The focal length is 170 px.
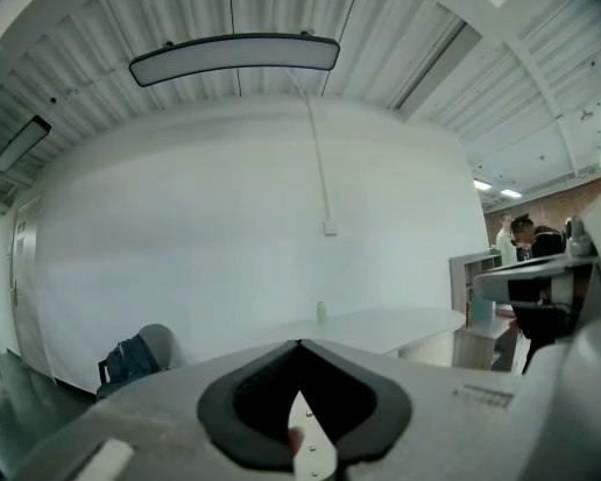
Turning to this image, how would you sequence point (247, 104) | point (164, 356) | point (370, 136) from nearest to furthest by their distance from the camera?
point (164, 356) < point (247, 104) < point (370, 136)

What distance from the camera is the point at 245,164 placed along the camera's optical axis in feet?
3.57

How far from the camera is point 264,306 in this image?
978 millimetres

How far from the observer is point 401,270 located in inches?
46.04

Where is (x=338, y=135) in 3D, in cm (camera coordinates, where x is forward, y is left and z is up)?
(125.0, -29.8, 81.9)

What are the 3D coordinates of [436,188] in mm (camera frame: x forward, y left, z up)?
(1359, -1237, 490)

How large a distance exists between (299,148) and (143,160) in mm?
1169

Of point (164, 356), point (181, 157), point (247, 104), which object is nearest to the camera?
point (164, 356)

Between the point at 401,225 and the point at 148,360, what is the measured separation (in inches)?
76.40

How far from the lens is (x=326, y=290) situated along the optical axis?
3.466ft

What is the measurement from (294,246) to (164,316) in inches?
36.83

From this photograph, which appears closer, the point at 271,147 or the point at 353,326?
the point at 353,326

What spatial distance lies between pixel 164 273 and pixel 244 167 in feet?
2.79

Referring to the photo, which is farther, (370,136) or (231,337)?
(370,136)

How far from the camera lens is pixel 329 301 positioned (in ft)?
3.44

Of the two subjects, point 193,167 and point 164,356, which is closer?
point 164,356

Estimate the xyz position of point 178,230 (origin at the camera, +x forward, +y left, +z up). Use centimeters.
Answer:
(95.3, 75.8, 7.4)

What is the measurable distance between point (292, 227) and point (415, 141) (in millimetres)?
1481

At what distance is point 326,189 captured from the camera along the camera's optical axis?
1.16m

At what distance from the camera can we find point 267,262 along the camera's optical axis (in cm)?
102.0

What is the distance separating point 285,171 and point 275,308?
2.878 ft

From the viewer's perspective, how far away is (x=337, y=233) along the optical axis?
112.3cm

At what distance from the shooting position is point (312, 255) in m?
1.07
